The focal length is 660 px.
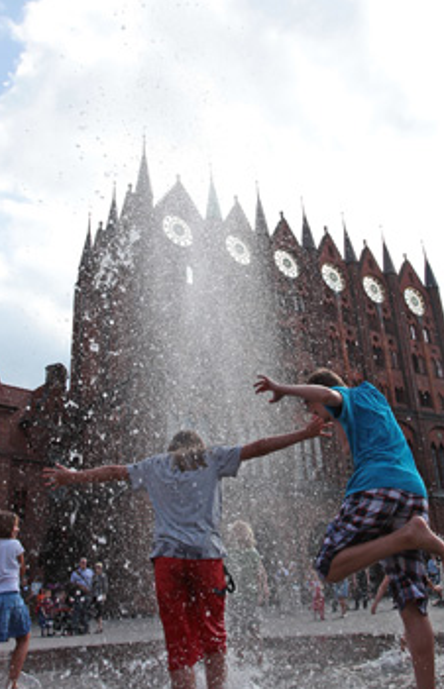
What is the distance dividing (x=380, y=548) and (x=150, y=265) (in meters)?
31.4

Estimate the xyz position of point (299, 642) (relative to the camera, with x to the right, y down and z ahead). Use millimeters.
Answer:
(1092, 4252, 9598)

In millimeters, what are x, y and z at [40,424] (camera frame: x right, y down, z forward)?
(-9030, 4003, 32489)

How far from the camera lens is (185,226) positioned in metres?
37.5

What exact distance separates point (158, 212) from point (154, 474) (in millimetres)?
34424

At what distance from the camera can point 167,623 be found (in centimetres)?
339

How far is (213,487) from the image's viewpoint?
3.62 m

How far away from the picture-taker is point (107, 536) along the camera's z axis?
30.4 m

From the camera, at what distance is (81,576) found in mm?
15063

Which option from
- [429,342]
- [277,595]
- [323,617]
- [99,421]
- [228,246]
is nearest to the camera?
[323,617]

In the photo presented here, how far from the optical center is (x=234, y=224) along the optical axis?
131ft

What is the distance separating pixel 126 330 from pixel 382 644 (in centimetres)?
2381

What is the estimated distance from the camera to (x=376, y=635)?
9.94 m

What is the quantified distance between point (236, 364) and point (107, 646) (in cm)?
2133

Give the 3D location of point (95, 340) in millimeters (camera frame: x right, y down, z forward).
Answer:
(-6412, -192, 33163)

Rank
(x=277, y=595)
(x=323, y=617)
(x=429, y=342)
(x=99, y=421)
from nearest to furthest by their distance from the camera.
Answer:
(x=323, y=617) → (x=277, y=595) → (x=99, y=421) → (x=429, y=342)

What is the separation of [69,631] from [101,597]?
1.71 meters

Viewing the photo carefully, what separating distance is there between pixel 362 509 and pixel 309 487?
3065 centimetres

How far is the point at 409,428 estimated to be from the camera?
41.9 metres

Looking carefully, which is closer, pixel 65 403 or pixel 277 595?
pixel 277 595

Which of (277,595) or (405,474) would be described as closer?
(405,474)

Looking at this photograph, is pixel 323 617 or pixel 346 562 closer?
pixel 346 562

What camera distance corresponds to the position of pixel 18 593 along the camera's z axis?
18.9 ft
